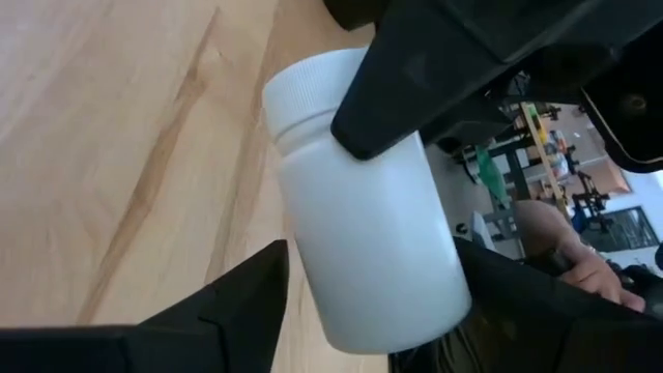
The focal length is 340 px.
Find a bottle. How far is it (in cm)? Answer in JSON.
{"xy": [383, 268], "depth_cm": 7.7}
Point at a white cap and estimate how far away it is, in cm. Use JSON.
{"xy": [305, 91], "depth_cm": 8.0}
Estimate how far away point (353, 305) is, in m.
0.079
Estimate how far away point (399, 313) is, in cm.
7.6
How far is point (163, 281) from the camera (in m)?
0.156
